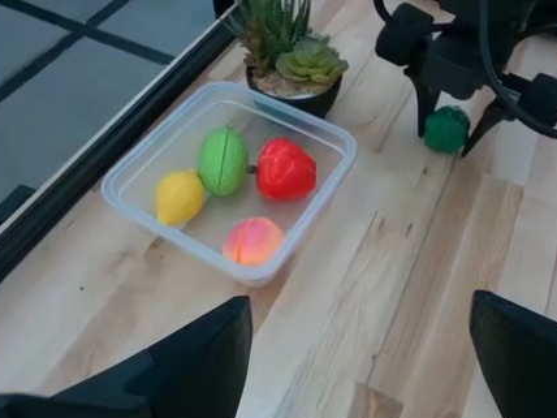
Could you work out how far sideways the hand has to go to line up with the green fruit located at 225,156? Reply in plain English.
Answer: From here, 100 mm to the left.
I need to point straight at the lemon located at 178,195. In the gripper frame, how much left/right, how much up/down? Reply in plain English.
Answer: It's 139 mm to the left and 38 mm down.
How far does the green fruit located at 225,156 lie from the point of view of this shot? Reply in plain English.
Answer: The depth is 396 mm.
